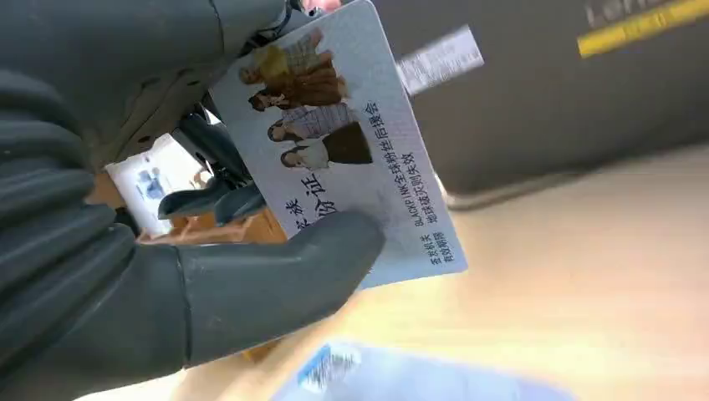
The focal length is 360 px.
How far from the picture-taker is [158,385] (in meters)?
0.247

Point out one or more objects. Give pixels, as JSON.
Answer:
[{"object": "pale blue-white plate", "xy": [402, 376]}, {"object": "pale blue card", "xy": [334, 142]}]
